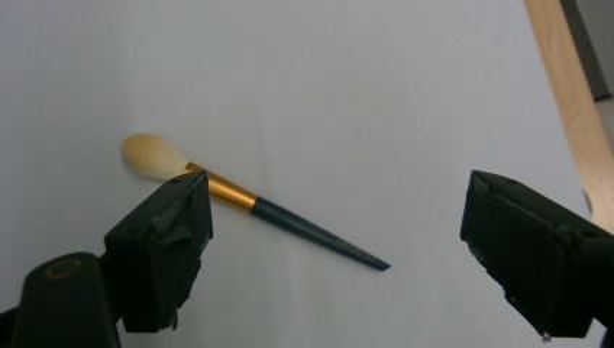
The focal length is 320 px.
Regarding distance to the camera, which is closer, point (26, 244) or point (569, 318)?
point (569, 318)

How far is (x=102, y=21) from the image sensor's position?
19.9 centimetres

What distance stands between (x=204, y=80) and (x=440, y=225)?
20.3 cm

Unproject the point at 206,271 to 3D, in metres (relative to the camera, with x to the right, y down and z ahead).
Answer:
(-0.059, 0.058, 0.185)

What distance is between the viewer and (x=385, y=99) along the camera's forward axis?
0.254 meters

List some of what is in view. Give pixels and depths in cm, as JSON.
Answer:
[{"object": "wooden strip", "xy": [572, 93], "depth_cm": 36.0}, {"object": "brush", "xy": [290, 221], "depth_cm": 19.7}]

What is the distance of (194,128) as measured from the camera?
0.664 feet

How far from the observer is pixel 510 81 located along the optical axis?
30.4cm

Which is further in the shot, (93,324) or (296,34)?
(296,34)

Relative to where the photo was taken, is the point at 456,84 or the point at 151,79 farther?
the point at 456,84

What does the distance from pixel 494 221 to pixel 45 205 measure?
0.209m

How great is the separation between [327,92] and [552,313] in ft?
0.653

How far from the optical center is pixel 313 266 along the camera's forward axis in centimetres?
20.5

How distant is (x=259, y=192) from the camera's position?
0.677ft

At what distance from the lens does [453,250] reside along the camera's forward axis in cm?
24.1

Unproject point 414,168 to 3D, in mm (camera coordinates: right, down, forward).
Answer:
(85, -4, 247)

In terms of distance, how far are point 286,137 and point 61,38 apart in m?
0.149

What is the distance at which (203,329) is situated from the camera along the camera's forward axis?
178mm
